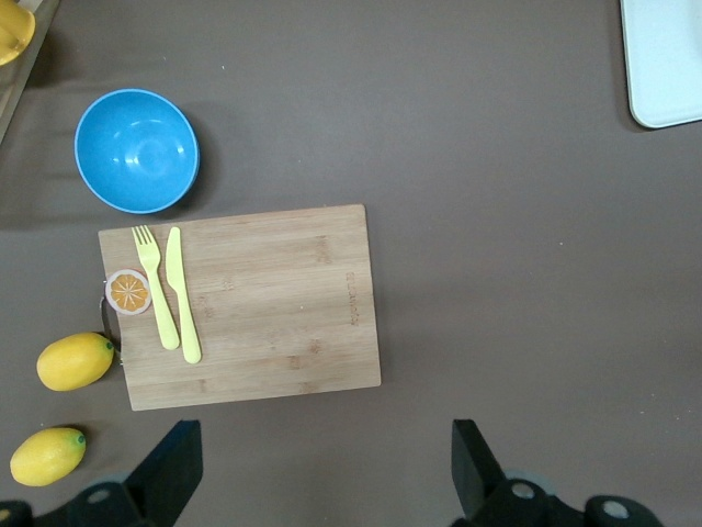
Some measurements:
<question>Guess how far the point at x=259, y=473 is from the lens. A rough figure will do.</question>
<answer>Approximately 58 cm.</answer>
<question>What's the depth of the point at x=620, y=88 in this frame? A rough figure will do.</question>
<answer>53 cm, roughly.</answer>
<question>Give me the depth of the point at x=461, y=154. A rough figure will do.</question>
<answer>Its depth is about 53 cm.</answer>
<question>how far is the point at x=259, y=473 from the point at x=502, y=359 in real life
A rough figure will do.</question>
<answer>Approximately 37 cm.</answer>
<question>Distance of the point at x=461, y=154 relative to the point at x=620, y=88? A rough figure will do.</question>
<answer>Roughly 21 cm in a straight line.</answer>
